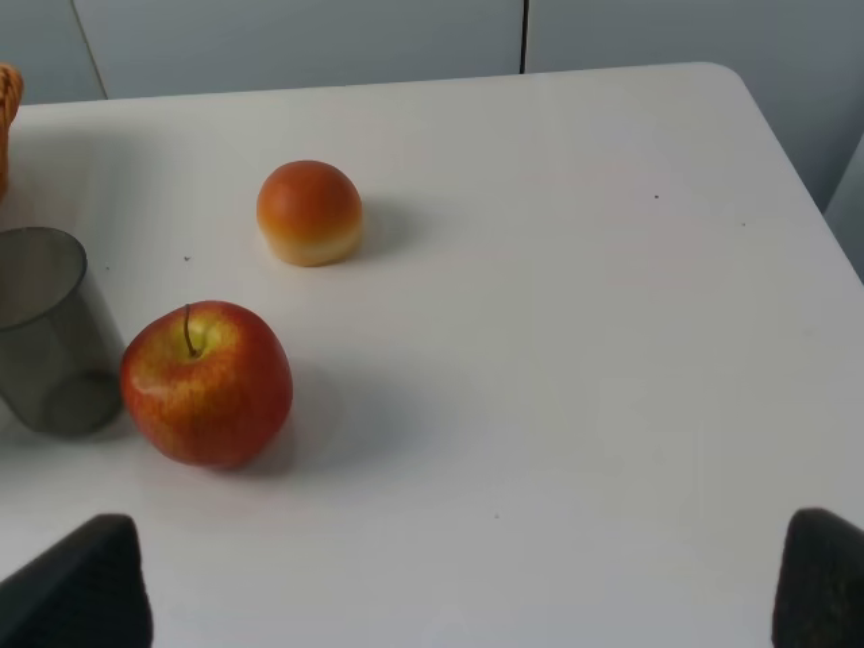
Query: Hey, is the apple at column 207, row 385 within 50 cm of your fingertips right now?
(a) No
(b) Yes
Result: b
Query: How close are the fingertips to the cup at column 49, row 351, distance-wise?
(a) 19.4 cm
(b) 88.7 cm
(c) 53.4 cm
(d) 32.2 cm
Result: d
